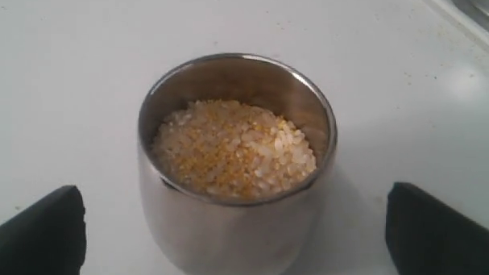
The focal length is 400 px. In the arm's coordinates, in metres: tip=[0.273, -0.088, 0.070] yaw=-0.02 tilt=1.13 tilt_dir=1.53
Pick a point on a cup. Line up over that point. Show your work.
Cup: at (229, 243)
Where the gripper would land: (235, 212)
Offset right in the picture ≈ -0.001 m
Offset up in the picture ≈ -0.005 m
Picture right, in the arm's axes = (cos(yaw), sin(yaw)) = (cos(-0.02), sin(-0.02)) = (1.000, -0.020)
Picture up, in the arm's axes = (-sin(yaw), cos(yaw)) = (0.020, 1.000)
Move = offset right × picture right + offset up × picture up = -0.001 × (1.000, -0.020) + (-0.005) × (0.020, 1.000) = (-0.001, -0.005) m
New position = tip + move = (0.273, -0.088) + (-0.001, -0.005) = (0.272, -0.093) m
Length of the move = √((-0.001)² + (-0.005)²) = 0.005 m
Lined up before the move (within 0.02 m)? 0.005 < 0.02, so yes
